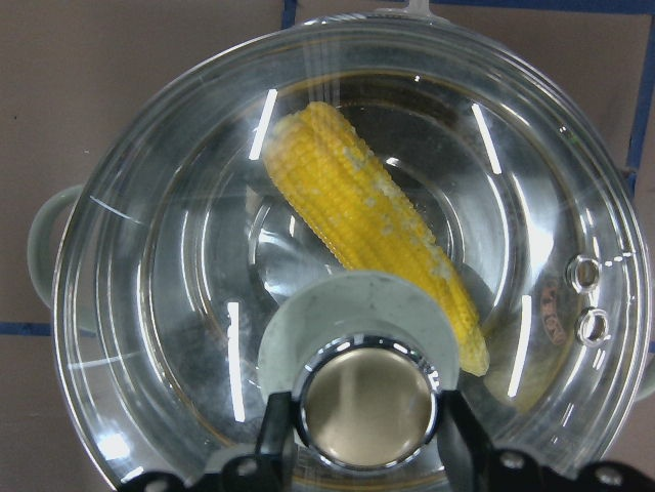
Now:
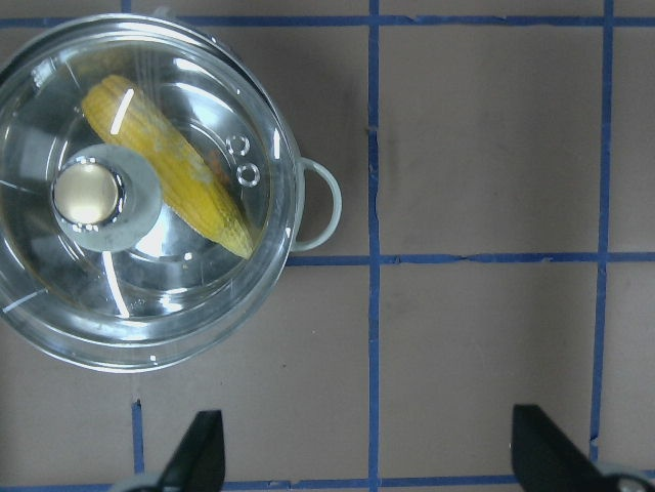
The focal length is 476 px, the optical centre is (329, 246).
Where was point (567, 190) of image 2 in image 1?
out of view
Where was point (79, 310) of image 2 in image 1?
hidden
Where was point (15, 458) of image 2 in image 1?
out of view
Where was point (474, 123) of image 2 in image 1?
out of view
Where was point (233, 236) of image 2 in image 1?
[472, 352]
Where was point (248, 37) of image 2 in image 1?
[470, 24]
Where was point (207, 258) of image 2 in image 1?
hidden
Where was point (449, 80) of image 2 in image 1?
out of view
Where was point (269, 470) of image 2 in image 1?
out of view
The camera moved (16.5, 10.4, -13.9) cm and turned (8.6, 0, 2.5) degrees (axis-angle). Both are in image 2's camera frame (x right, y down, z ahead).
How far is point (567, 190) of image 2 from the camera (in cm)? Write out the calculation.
Same point in image 1: out of view, so can't triangulate
Depth by eye: about 48.1 cm
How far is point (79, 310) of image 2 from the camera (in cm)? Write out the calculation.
Same point in image 1: hidden, so can't triangulate
Depth by eye: about 36.0 cm
